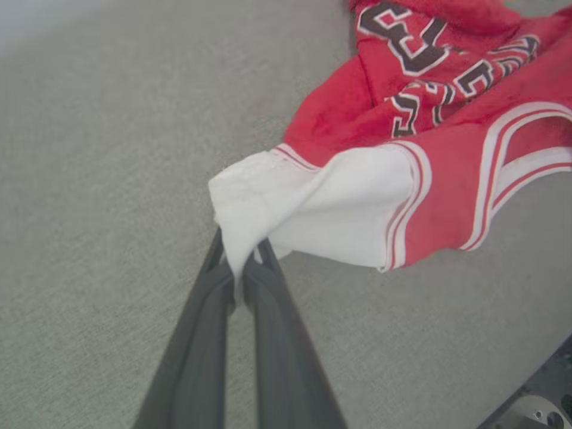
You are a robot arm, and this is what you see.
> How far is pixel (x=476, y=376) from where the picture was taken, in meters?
It's about 0.228 metres away.
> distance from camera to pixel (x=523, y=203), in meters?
The camera is 0.259 metres from pixel (x=523, y=203).
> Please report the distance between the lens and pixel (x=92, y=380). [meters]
0.178 metres, roughly.
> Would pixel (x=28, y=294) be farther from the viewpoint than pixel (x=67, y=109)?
No
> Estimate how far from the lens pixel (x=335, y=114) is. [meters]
Estimated at 0.244 metres.
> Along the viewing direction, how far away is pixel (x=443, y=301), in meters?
About 0.230 metres.
